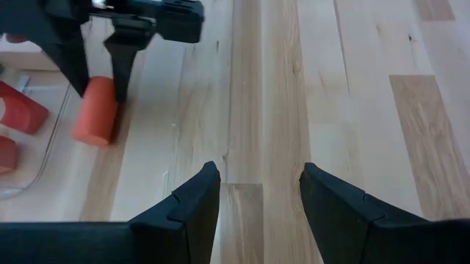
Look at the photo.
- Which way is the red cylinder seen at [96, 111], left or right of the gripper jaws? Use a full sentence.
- Compared with the jaws, the red cylinder seen at [96, 111] is off to the left.
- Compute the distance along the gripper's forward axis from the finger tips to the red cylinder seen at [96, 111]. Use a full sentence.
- The axial distance from the jaws to the red cylinder seen at [96, 111] is 11.2 centimetres.
